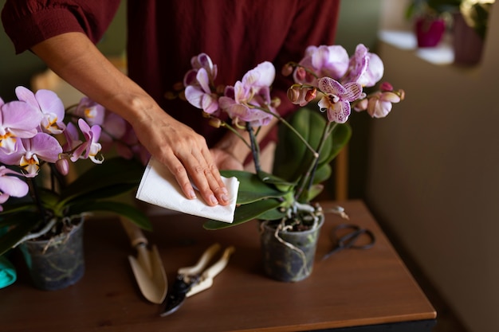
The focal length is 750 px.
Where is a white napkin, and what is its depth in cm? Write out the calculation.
Position in the image: (175, 198)
Endpoints: (140, 181), (234, 209)
Span in the image = sqrt((234 - 140)^2 + (209 - 181)^2) = 98 px
Physical span ≈ 15.9 cm
Distance = focal length * physical span / span in the image = 750 * 15.9 / 98 = 121.7 cm
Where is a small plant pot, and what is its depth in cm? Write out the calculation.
Position in the image: (56, 259)
Endpoints: (31, 277), (82, 240)
Span in the image = sqrt((82 - 31)^2 + (277 - 240)^2) = 63 px
Physical span ≈ 11.2 cm
Distance = focal length * physical span / span in the image = 750 * 11.2 / 63 = 133.3 cm
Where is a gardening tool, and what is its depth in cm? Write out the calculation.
Position in the image: (146, 265)
Endpoints: (125, 218), (160, 302)
Span in the image = sqrt((160 - 125)^2 + (302 - 218)^2) = 91 px
Physical span ≈ 17.0 cm
Distance = focal length * physical span / span in the image = 750 * 17.0 / 91 = 140.1 cm
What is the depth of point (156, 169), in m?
1.237
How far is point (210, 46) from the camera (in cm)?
151.0
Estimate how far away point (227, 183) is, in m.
1.254
